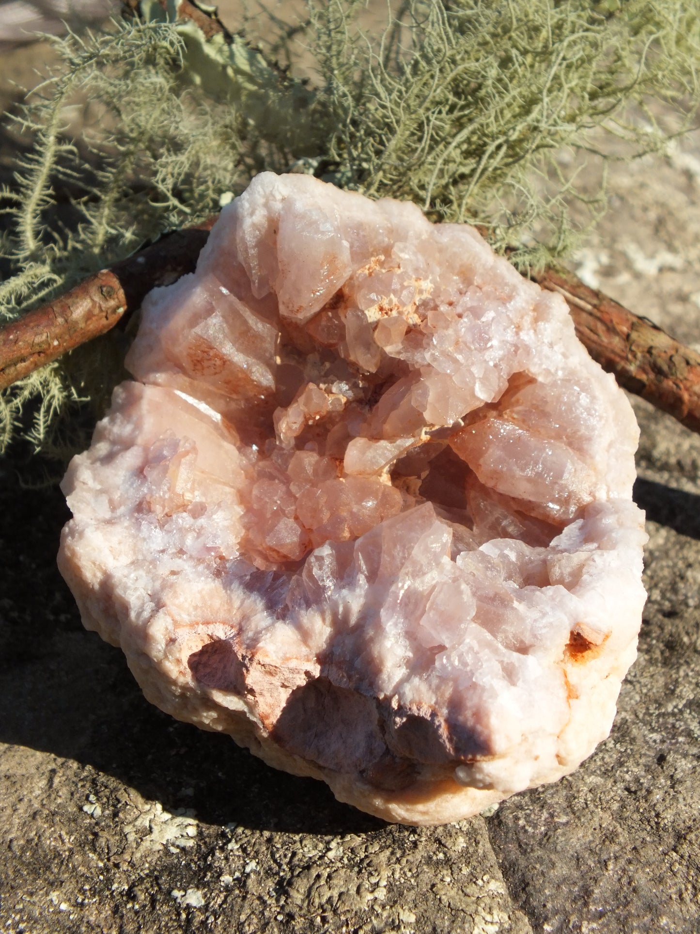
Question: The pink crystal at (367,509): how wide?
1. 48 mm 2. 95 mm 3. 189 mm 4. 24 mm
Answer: 2.

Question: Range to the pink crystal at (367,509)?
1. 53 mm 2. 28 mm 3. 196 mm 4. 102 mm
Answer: 3.

